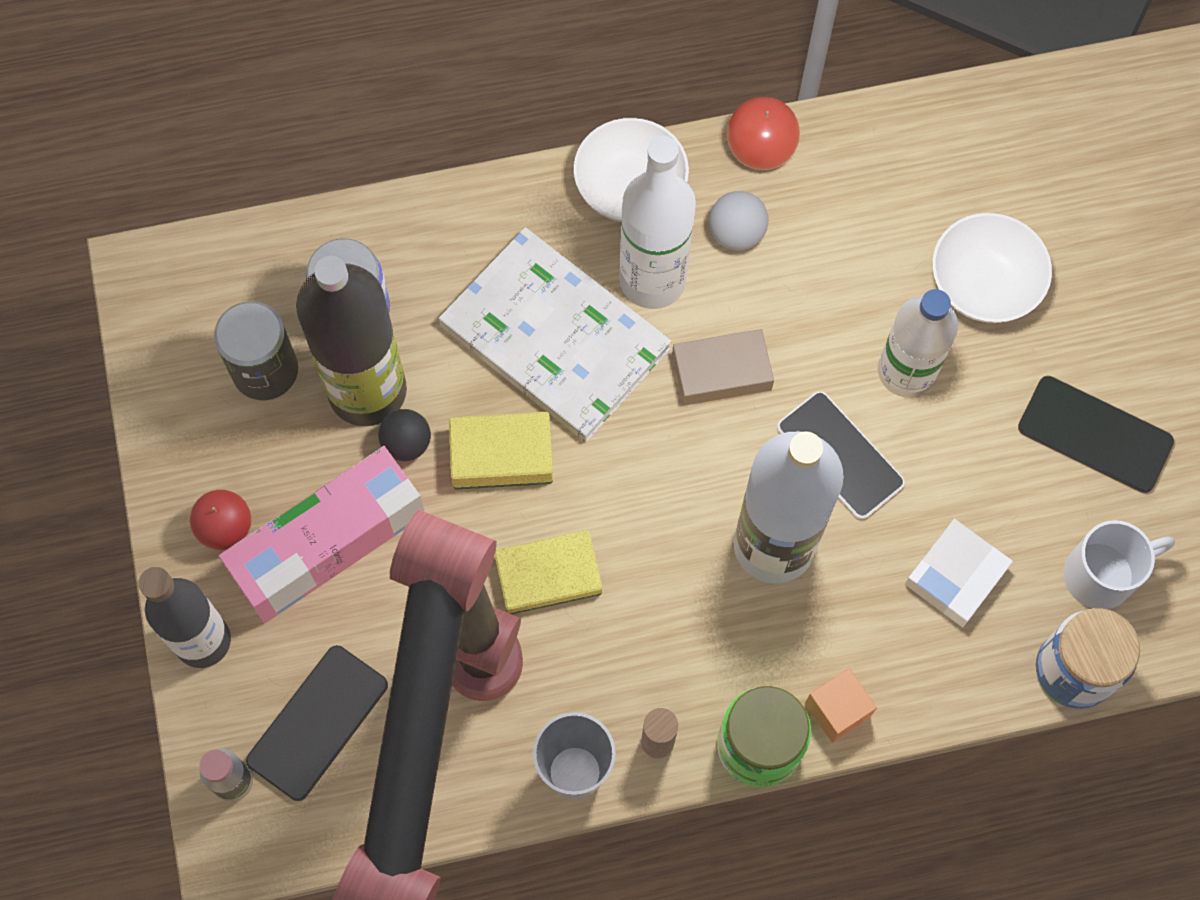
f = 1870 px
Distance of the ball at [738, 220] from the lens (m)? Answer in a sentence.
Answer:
The ball at [738, 220] sits about 2.06 metres away.
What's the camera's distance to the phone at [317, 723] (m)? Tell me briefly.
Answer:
Close to 1.93 metres.
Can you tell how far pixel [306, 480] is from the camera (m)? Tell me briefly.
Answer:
Roughly 2.03 metres.
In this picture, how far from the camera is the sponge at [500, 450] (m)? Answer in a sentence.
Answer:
I'd say 2.00 metres.
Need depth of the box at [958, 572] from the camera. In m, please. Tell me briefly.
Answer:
1.97 metres.
